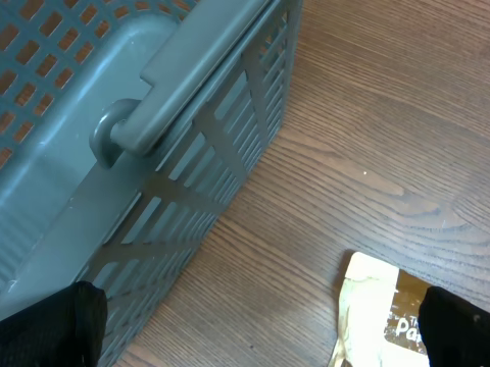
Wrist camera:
From the hand camera, give the grey plastic basket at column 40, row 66's vertical offset from the gripper centerline. No need to be exact.

33 millimetres up

How far across, left or right, is the grey plastic basket from the jaws? No need to be exact.

221 millimetres to the left

What forward distance along the approach axis separates the fingertips from the grey plastic basket? No need to be exact.

281 millimetres

